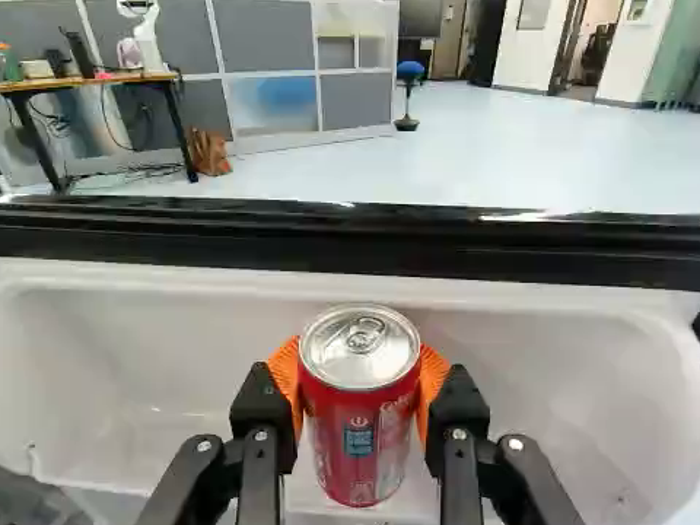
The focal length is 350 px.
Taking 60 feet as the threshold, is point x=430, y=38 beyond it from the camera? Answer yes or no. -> no
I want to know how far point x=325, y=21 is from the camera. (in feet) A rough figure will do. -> approx. 11 feet
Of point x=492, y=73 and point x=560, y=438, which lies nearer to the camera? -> point x=560, y=438
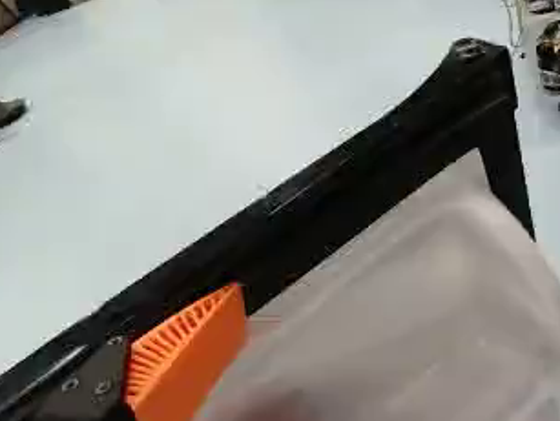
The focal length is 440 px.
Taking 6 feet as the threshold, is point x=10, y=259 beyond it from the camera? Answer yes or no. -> yes
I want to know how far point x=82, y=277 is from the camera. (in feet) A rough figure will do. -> approx. 6 feet
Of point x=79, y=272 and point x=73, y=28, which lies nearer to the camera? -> point x=79, y=272
